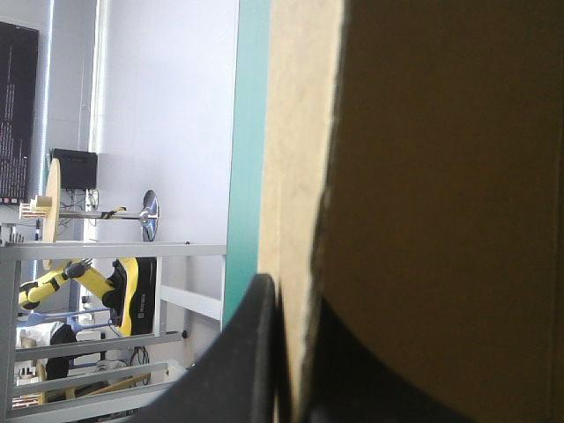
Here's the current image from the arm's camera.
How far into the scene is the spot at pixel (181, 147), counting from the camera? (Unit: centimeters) 257.0
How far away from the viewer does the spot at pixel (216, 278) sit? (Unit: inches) 83.6
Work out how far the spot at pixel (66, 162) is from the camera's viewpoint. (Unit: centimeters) 393.8
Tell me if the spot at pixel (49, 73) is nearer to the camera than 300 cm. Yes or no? No
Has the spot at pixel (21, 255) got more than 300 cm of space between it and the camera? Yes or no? No
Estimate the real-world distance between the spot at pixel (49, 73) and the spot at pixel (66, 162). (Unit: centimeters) 84.8
